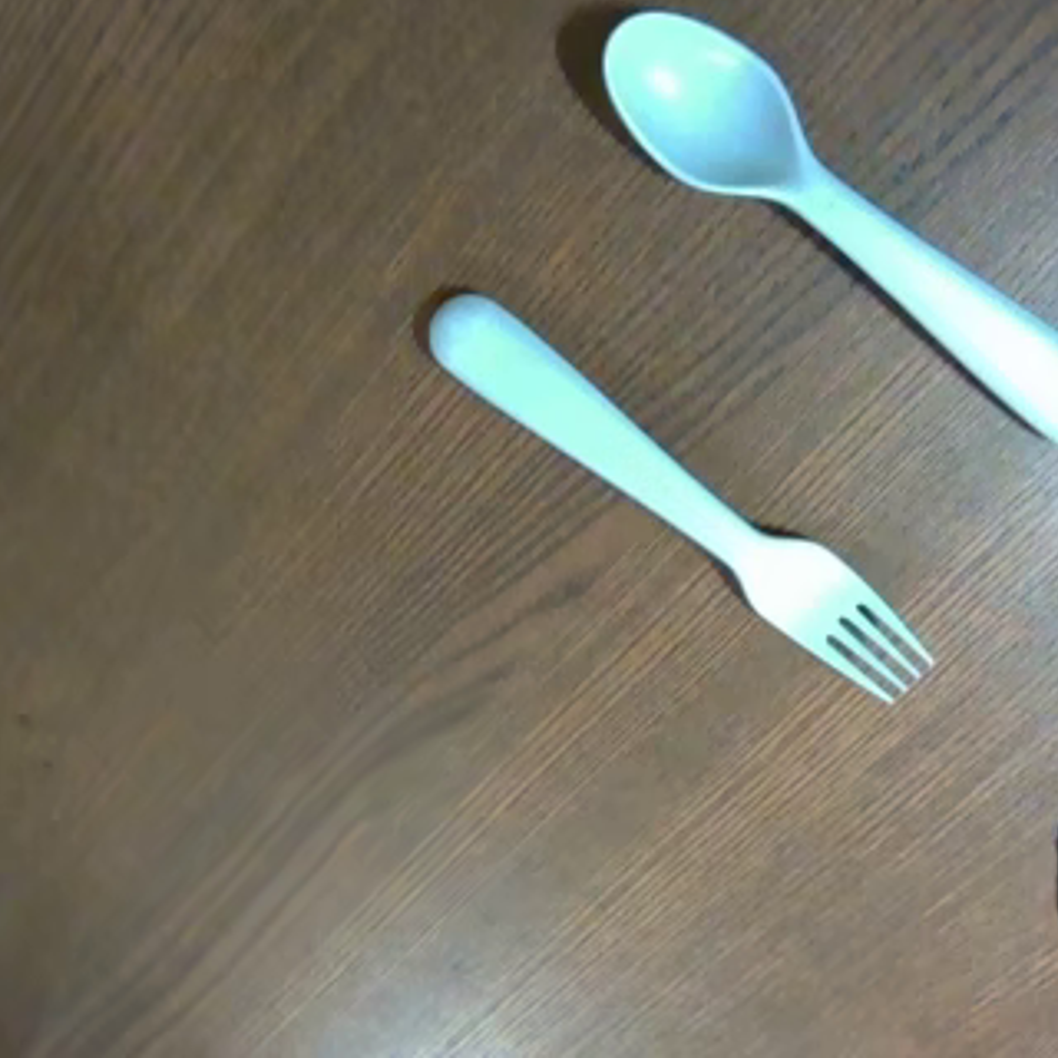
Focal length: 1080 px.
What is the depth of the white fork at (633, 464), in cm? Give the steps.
Real size ≈ 16.9 cm
Endpoints: (433, 316), (920, 676)
Size in pixels = √((920 − 433)² + (676 − 316)²) = 606 px
Distance = focal length × real size ÷ size in pixels = 1080 × 16.9 ÷ 606 = 30.1 cm
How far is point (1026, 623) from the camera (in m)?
0.296
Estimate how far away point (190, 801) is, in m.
0.339
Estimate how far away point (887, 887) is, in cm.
32.2
